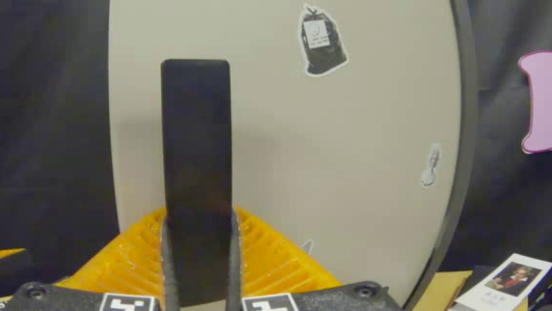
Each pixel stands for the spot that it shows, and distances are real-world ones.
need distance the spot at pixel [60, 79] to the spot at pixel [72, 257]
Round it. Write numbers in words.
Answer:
Forty-three centimetres.
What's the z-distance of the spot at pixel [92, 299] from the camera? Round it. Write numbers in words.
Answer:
Six centimetres.
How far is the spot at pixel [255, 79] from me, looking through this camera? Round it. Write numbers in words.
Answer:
Sixteen centimetres.
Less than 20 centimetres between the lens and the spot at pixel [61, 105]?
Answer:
No.
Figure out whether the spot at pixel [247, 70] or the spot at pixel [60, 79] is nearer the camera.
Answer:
The spot at pixel [247, 70].
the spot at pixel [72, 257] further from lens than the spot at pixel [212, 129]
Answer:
Yes.
